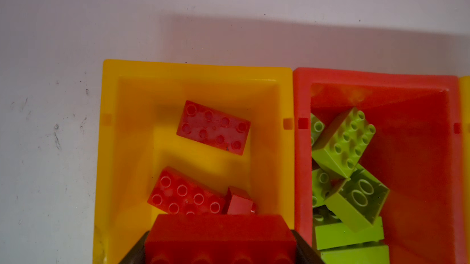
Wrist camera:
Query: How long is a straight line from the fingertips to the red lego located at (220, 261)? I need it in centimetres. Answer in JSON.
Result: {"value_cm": 2.3}
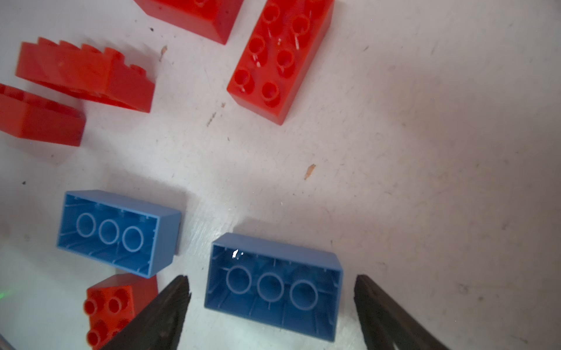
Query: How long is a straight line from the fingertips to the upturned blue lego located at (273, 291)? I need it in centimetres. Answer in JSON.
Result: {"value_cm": 0.8}
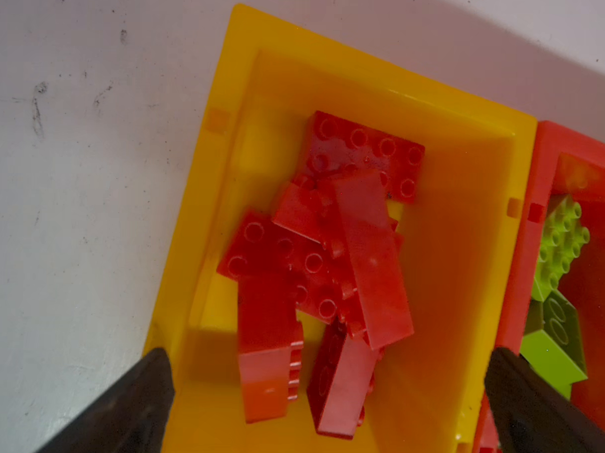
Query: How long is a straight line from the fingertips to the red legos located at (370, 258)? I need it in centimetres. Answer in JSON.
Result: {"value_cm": 4.4}
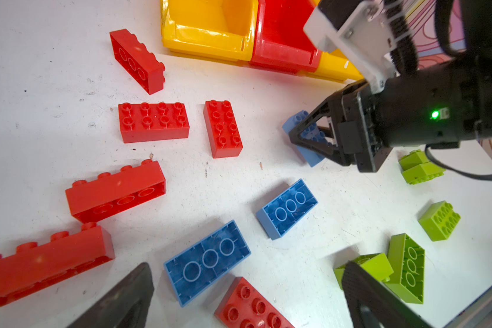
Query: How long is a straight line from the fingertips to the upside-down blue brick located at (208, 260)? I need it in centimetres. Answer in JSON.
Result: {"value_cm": 8.1}
